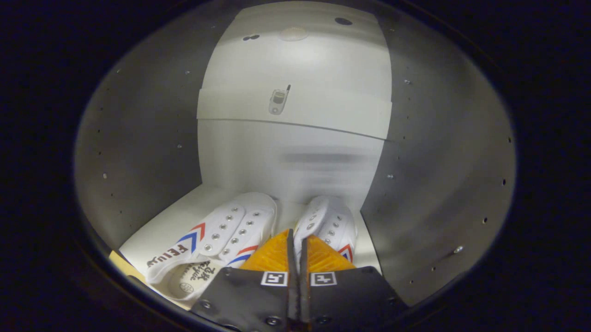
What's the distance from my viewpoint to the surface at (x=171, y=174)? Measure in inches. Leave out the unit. 7.6
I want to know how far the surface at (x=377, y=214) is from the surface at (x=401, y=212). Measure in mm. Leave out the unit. 59
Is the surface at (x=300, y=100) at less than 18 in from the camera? yep
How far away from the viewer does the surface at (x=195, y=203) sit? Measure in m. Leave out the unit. 0.223
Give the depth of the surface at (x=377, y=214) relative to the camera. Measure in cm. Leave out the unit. 19.3
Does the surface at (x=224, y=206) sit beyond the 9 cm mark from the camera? yep
